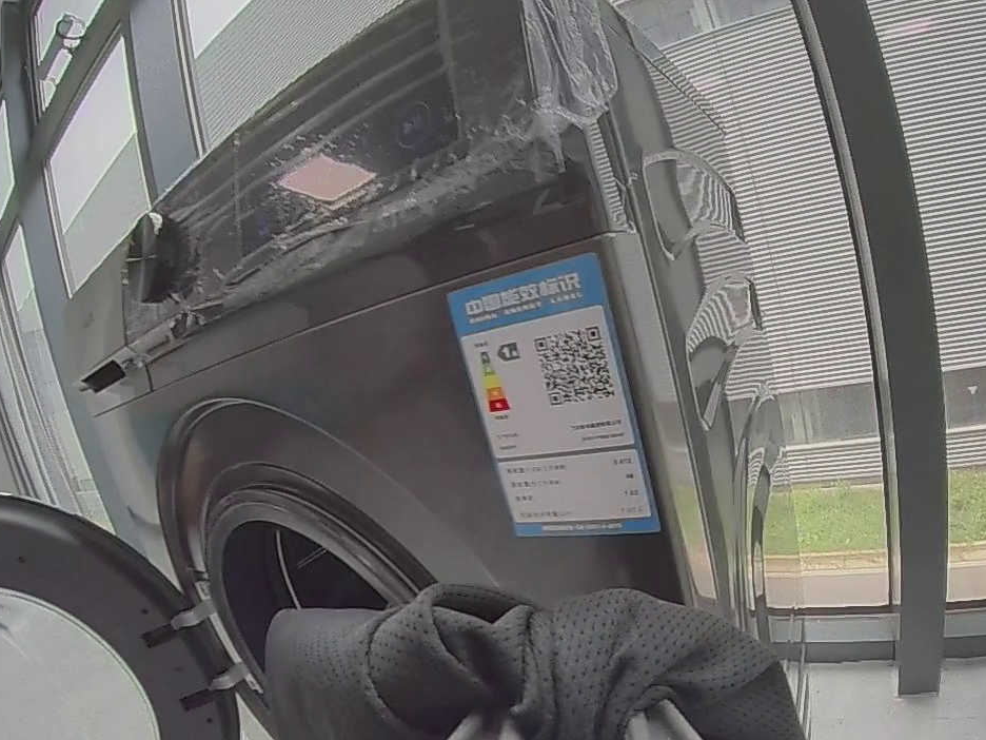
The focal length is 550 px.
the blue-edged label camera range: 8.1 inches.
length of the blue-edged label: 4.2 inches.
